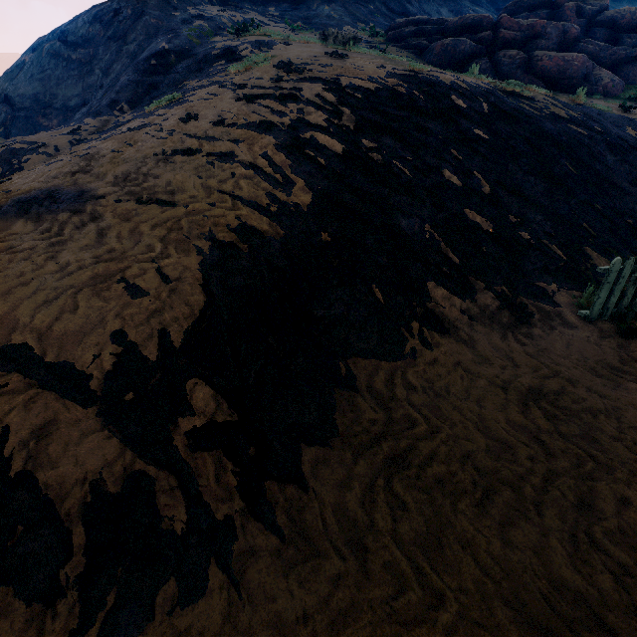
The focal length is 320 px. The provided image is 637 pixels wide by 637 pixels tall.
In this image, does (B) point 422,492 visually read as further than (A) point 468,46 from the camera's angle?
No

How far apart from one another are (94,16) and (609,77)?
27.0 meters

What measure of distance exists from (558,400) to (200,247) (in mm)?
4207

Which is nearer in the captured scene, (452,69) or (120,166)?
(120,166)

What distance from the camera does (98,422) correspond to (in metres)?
2.11

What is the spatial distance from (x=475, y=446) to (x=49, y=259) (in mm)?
4457

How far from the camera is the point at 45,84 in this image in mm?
18328

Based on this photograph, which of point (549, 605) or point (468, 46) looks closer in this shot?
point (549, 605)

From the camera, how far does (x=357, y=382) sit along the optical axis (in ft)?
11.6

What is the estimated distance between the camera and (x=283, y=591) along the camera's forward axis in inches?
74.0

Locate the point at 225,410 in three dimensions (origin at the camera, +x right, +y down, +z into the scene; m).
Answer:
(-0.71, 0.70, 2.42)

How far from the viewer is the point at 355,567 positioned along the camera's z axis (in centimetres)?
209

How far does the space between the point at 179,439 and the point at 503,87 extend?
46.1 ft

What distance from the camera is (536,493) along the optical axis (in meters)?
2.53

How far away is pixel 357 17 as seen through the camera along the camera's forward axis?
20406 mm

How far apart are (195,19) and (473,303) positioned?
20.5 meters

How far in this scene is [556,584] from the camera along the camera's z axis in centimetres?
200

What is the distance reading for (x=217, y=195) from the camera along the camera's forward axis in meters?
4.35

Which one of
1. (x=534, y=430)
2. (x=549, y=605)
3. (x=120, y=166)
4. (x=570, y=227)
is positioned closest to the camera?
(x=549, y=605)

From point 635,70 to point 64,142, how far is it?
26.0m

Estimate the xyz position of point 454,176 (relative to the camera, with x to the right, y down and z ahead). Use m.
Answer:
(2.84, -2.96, 6.65)

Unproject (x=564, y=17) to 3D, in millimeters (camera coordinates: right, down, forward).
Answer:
(13185, -16115, 17047)

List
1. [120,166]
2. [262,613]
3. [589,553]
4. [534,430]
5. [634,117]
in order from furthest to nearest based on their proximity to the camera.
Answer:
[634,117] > [120,166] > [534,430] > [589,553] > [262,613]
